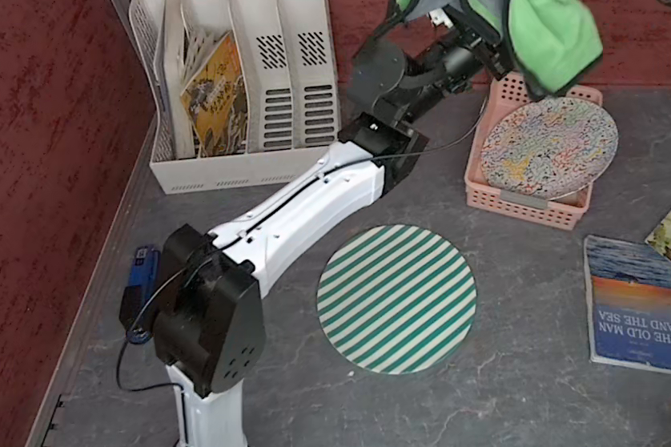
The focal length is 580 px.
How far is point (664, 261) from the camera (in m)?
0.968
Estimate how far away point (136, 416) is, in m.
0.816
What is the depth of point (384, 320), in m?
0.906
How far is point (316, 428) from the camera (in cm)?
81.3
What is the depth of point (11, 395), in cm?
80.8
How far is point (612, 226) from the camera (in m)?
1.028
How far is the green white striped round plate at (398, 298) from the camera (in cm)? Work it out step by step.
Physical size ≈ 24.9 cm
Edge pixels: (343, 353), (452, 243)
Apparent size = √((452 - 343)² + (353 - 243)²) = 155 px
Depth = focal length × physical size / apparent size = 580 × 24.9 / 155 = 93.2 cm
